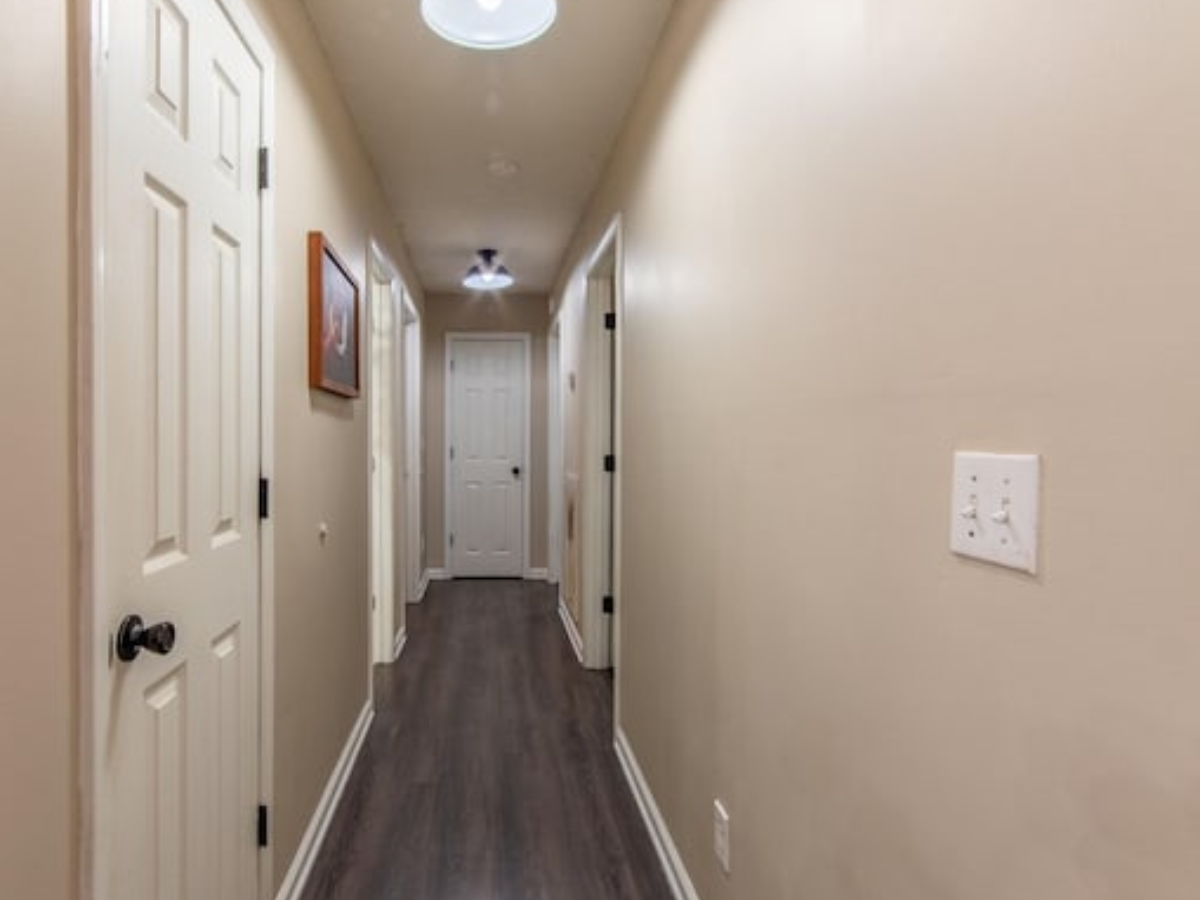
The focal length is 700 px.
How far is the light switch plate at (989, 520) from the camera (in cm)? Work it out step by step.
Endpoints: (996, 452), (996, 566)
Actual span: about 11.9 cm
Apparent span = 566 - 452 = 114 px
Depth = focal length * actual span / apparent span = 700 * 11.9 / 114 = 73.1 cm
